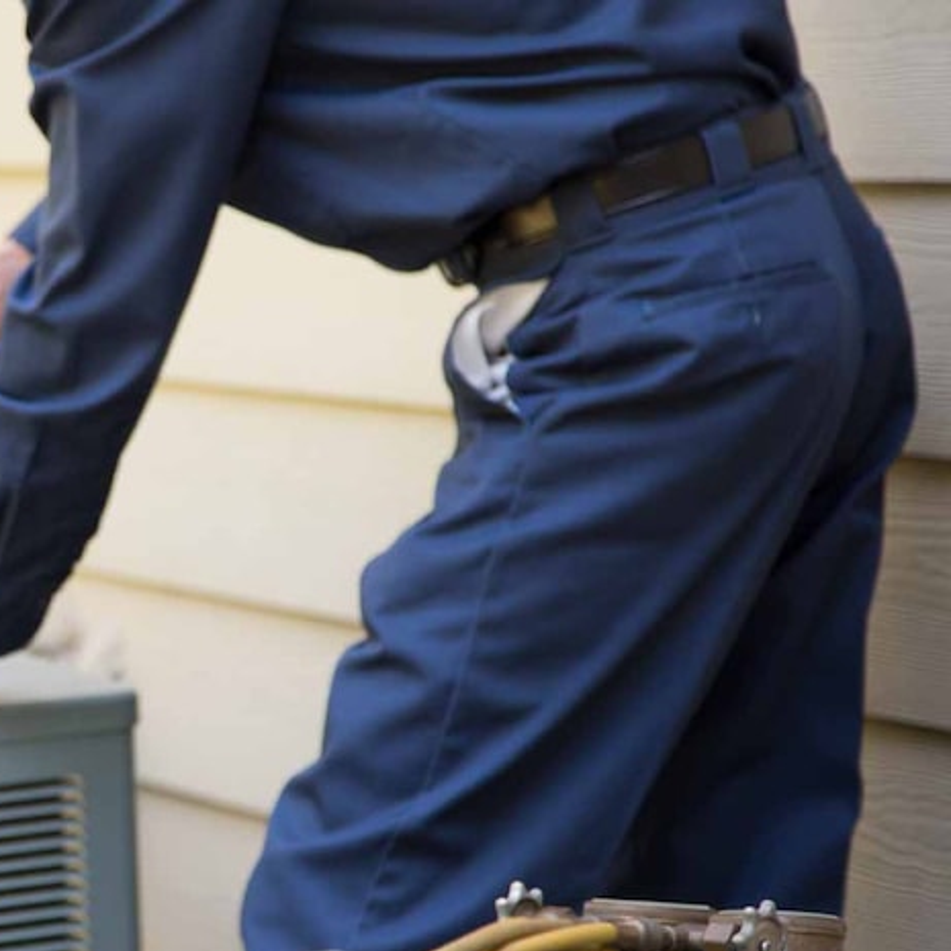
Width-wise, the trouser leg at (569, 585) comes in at twenty-three centimetres.
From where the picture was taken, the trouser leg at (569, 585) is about two hundred sixty-five centimetres away.
